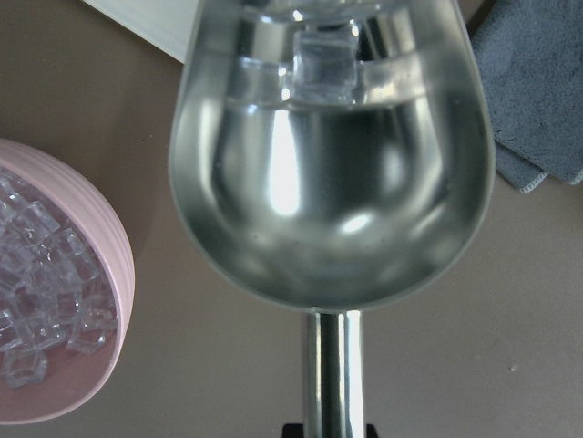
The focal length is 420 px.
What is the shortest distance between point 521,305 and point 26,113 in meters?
0.41

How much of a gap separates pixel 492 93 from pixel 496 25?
4.2 cm

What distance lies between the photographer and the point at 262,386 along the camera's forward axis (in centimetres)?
38.9

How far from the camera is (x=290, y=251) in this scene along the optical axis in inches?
6.41

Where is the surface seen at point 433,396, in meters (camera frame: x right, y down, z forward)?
(0.129, 0.163, 0.385)

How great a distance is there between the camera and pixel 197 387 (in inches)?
15.46

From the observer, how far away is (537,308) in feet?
1.14

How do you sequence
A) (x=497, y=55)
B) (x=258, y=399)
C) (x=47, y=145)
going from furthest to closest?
(x=258, y=399)
(x=47, y=145)
(x=497, y=55)

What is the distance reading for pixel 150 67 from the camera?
289 mm

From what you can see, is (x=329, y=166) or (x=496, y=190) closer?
(x=329, y=166)

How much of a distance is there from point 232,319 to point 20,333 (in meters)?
0.16

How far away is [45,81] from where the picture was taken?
0.970 ft

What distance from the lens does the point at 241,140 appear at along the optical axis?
7.58 inches

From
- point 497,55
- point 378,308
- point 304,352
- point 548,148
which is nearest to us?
point 304,352

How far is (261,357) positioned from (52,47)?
29.1 centimetres

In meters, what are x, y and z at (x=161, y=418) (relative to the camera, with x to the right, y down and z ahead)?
(-0.127, 0.195, 0.409)

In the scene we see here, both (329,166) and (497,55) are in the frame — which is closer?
(329,166)

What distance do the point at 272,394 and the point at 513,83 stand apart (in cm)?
32.3

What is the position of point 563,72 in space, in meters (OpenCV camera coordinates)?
(0.178, -0.095, 0.276)

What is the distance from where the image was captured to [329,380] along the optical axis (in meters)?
0.11

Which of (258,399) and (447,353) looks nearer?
(447,353)

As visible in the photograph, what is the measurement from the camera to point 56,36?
11.20 inches

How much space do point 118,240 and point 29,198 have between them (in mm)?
81
